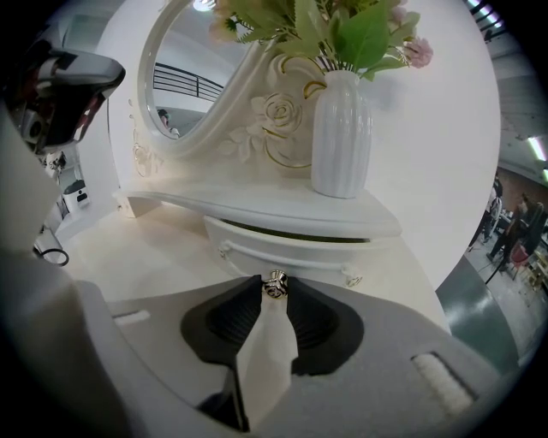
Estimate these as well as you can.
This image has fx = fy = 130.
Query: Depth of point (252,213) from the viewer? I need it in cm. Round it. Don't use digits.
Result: ten centimetres
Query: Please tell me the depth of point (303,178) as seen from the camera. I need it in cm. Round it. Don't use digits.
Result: twenty centimetres
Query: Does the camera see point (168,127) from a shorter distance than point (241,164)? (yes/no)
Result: no
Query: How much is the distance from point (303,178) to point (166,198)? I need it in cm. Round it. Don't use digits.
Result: twenty-one centimetres
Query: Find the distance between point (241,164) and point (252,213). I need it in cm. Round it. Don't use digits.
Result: sixteen centimetres
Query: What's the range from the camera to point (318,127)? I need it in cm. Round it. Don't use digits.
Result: eleven centimetres
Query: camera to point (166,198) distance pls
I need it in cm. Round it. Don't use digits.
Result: sixteen centimetres
